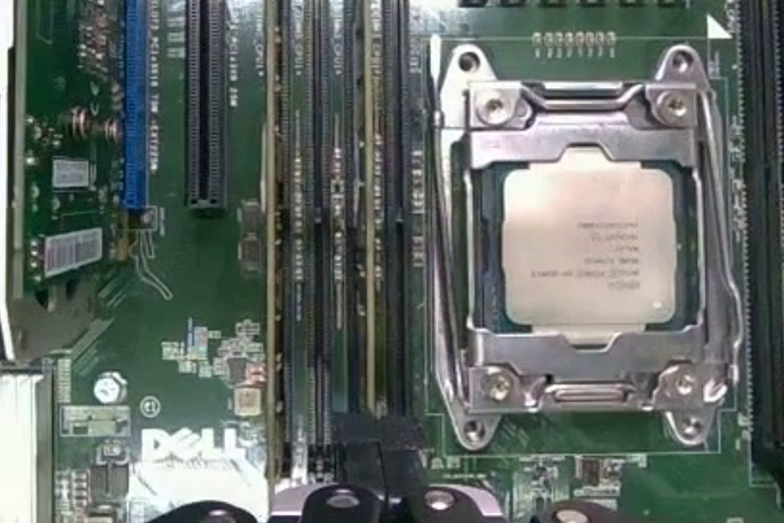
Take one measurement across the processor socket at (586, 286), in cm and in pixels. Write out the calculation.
Physical span ≈ 8.3 cm
Opposite edges: (586, 81), (586, 410)
Span in pixels = 410 − 81 = 329 px
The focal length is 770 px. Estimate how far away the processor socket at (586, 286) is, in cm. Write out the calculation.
Distance from the camera = focal length × physical span / span in pixels = 770 × 8.3 / 329 = 19.4 cm
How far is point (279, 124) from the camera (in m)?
0.192
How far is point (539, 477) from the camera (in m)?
0.193
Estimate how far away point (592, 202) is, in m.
0.190
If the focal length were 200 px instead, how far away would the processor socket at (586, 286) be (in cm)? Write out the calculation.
Distance from the camera = focal length × physical span / span in pixels = 200 × 8.3 / 329 = 5.0 cm
